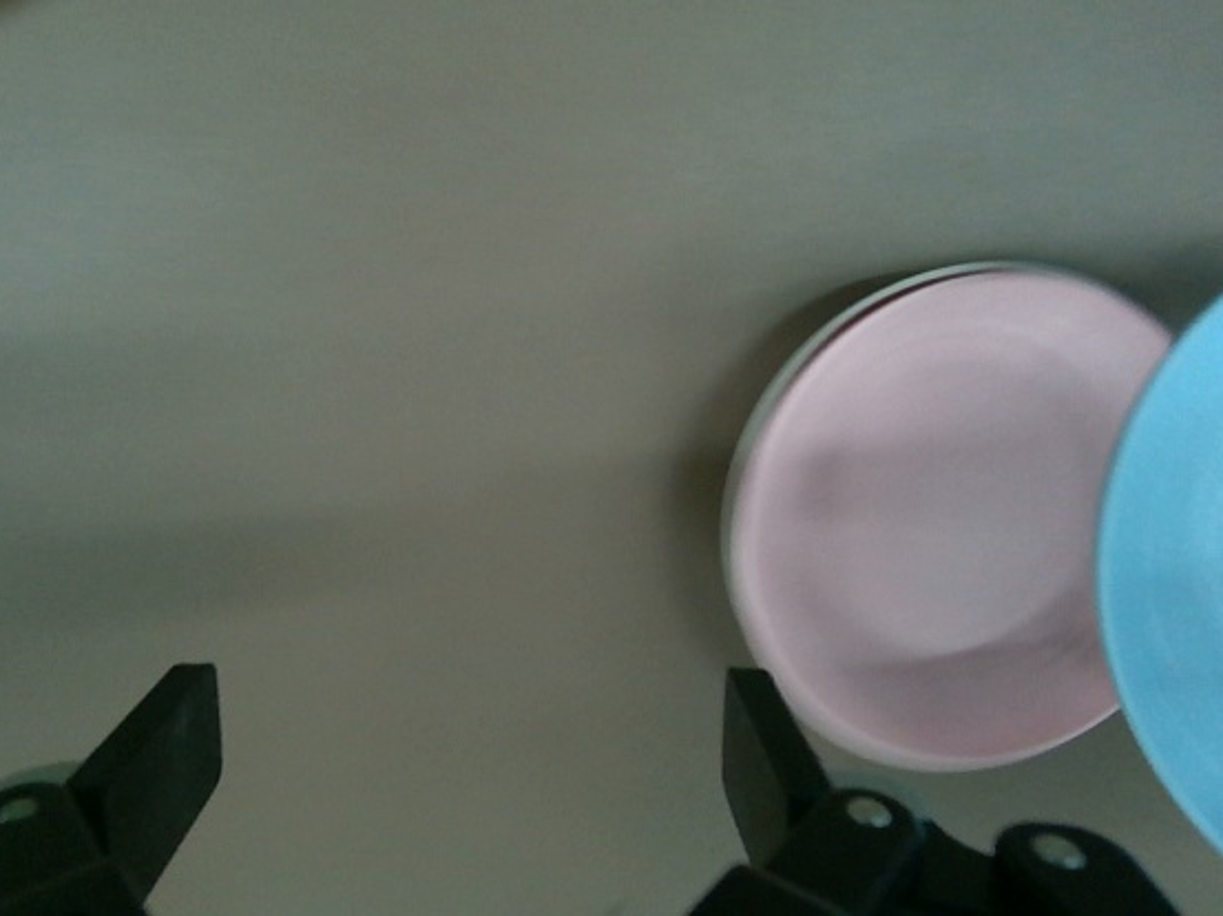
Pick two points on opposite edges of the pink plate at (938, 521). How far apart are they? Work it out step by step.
Actual span: about 20.1 cm
Edge pixels: (897, 767), (968, 263)
Span in pixels = sqrt((968 - 897)^2 + (767 - 263)^2) = 509 px
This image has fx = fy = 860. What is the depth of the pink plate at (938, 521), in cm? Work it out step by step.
Distance = focal length * actual span / span in pixels = 860 * 20.1 / 509 = 34.0 cm
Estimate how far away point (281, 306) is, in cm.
33.4
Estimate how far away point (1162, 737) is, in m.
0.264
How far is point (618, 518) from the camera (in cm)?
35.6
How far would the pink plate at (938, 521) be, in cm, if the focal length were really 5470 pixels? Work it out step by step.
Distance = focal length * actual span / span in pixels = 5470 * 20.1 / 509 = 216.0 cm
